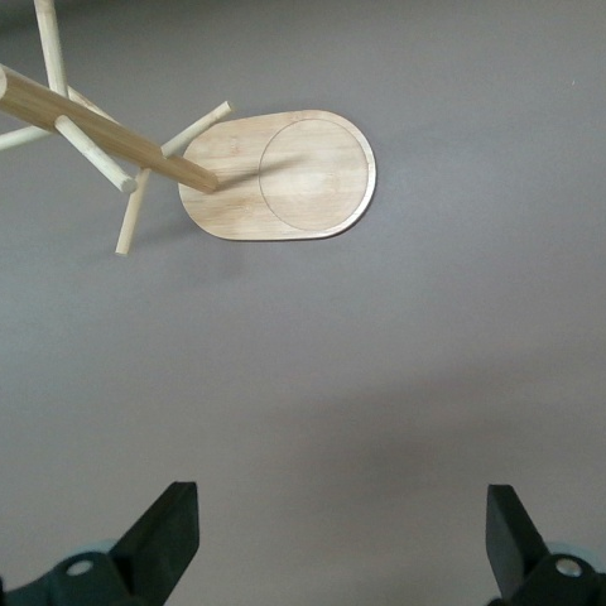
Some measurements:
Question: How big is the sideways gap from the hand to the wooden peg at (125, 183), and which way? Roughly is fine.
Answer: Left: 5 in.

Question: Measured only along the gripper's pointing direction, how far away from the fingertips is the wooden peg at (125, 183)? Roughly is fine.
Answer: 5 in.

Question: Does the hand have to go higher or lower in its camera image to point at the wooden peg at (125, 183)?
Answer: Up.

